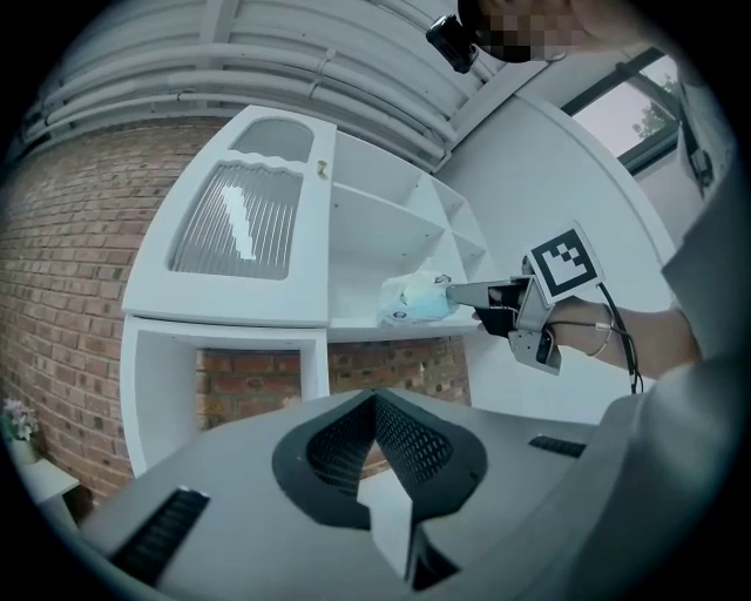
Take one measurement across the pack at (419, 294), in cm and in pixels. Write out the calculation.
Actual size ≈ 11.0 cm
Edges: (378, 307), (446, 287)
Size in pixels = sqrt((446 - 378)^2 + (307 - 287)^2) = 71 px
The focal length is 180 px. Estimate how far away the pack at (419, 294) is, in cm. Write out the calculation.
Depth = focal length * actual size / size in pixels = 180 * 11.0 / 71 = 27.9 cm
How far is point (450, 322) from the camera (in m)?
0.40
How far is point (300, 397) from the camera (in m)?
0.45
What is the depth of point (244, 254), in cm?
21.7
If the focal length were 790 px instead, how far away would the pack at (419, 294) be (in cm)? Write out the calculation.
Depth = focal length * actual size / size in pixels = 790 * 11.0 / 71 = 122.4 cm
